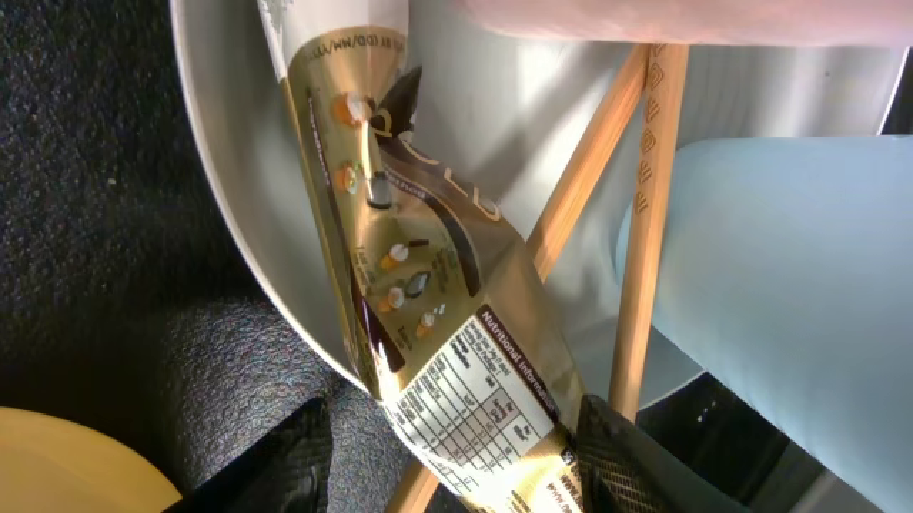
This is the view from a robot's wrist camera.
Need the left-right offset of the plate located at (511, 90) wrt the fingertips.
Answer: Right 14 mm.
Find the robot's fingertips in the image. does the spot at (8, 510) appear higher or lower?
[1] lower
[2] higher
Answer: [1]
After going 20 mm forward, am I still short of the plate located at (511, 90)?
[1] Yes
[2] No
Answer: [1]
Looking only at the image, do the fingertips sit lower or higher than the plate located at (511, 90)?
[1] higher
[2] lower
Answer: [2]
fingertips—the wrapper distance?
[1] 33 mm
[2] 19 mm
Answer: [1]
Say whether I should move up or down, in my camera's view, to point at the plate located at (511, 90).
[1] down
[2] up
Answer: [2]
